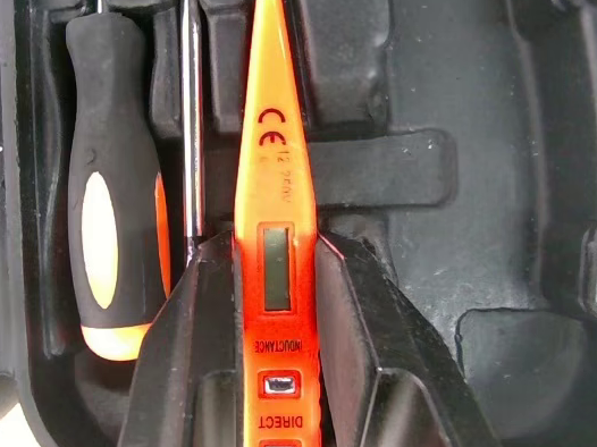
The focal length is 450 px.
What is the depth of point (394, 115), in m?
0.11
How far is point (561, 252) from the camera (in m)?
0.10
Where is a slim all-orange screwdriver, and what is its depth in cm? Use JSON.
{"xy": [267, 233], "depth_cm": 9.1}
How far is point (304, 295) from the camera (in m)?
0.09
